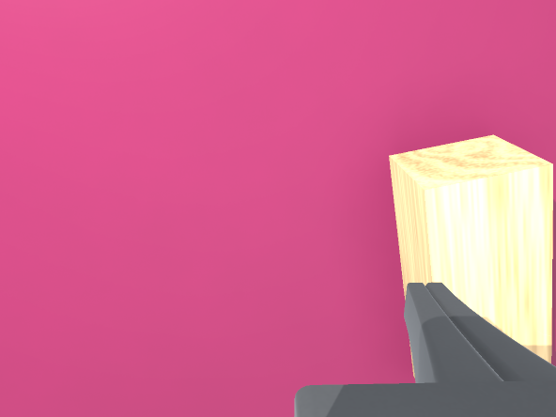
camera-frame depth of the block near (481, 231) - 8.5 in.
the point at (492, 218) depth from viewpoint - 8.4 in.
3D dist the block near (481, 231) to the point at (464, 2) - 4.1 in.
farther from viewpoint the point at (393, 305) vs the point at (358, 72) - The point at (393, 305).
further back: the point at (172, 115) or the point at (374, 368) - The point at (374, 368).
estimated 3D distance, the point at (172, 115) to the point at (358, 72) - 3.5 in.
